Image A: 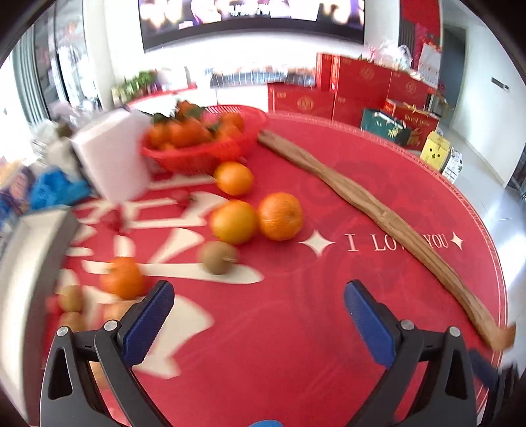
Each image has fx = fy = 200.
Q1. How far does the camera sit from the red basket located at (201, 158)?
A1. 19.9cm

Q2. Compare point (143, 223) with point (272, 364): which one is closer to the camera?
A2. Point (272, 364)

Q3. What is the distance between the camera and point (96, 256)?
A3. 16.5cm

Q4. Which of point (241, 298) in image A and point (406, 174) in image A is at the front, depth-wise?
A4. Point (241, 298) in image A

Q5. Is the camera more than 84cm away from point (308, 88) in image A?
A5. Yes

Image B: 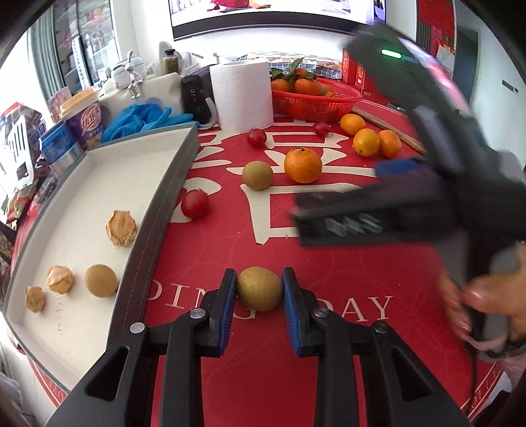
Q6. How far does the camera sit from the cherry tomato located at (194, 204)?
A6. 15.5cm

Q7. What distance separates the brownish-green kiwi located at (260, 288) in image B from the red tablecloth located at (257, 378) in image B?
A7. 5.5cm

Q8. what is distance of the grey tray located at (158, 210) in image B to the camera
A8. 14.4cm

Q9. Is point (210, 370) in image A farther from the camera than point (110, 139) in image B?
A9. No

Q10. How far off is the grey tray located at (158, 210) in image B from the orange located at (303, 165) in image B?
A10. 12.5cm

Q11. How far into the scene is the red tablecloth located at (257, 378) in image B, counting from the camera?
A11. 9.0cm

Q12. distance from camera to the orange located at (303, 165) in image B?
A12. 16.5cm

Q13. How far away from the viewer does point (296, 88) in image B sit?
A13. 24.7cm

